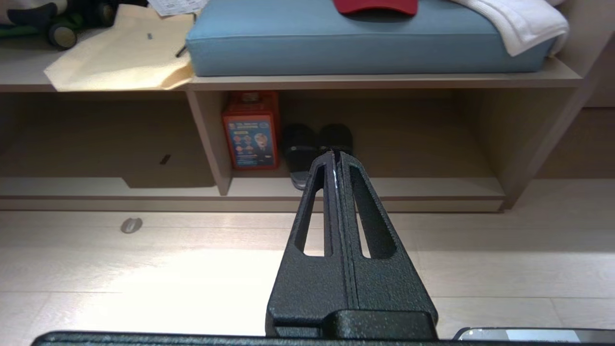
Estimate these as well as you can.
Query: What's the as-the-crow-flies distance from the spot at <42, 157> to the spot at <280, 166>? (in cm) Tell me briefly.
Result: It's about 79.6 centimeters.
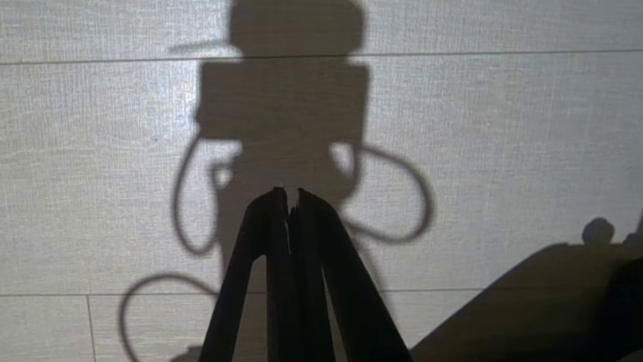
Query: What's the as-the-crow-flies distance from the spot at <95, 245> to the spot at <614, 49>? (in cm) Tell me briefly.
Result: It's about 43.9 centimeters.
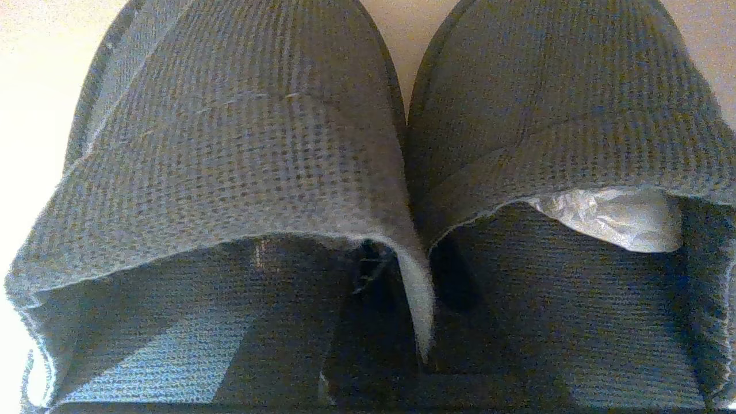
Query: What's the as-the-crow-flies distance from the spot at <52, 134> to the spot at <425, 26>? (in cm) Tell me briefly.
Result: It's about 16.0 centimeters.
